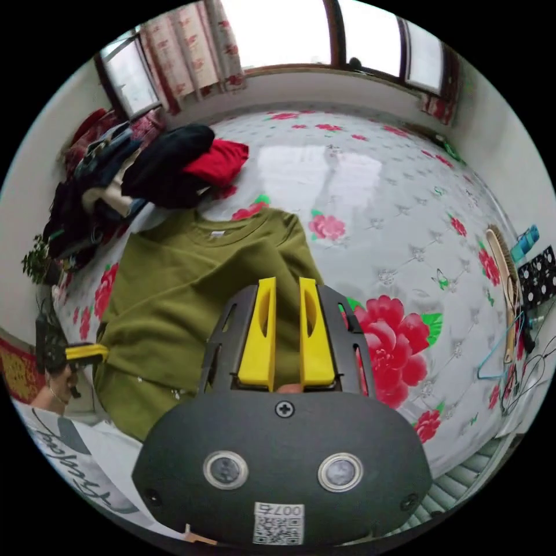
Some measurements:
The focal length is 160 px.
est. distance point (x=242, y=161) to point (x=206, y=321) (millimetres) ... 512
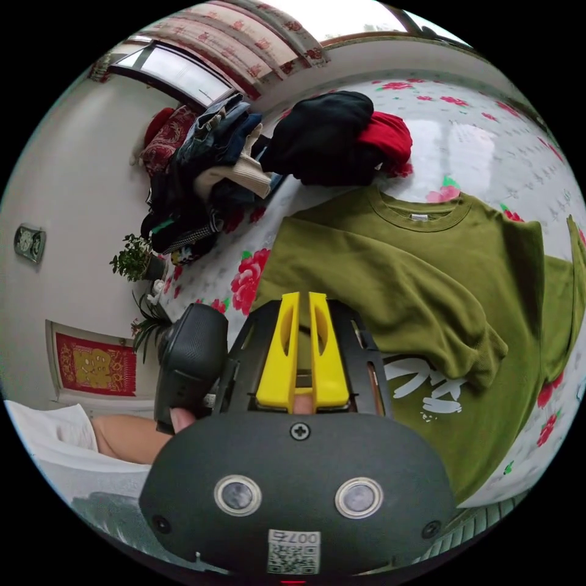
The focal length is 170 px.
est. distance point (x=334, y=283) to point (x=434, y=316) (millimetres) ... 200
